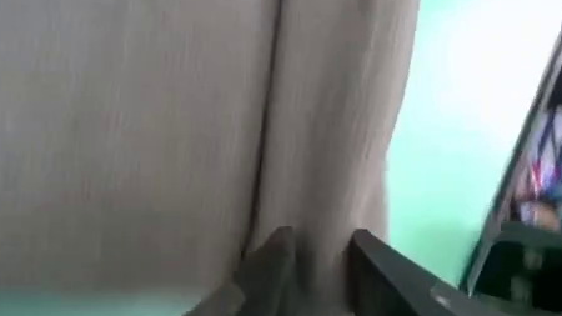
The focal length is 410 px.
the towel at <312, 270> depth:
96 millimetres
farther of pixel <70, 116> and pixel <526, 305>:
Pixel <526, 305>
true distance pixel <209, 242> to pixel <70, 116>:
54 millimetres
nearer to lens (pixel <209, 242> / pixel <512, 246>):
Pixel <209, 242>
lens-to-pixel <407, 26> distance:
107 millimetres
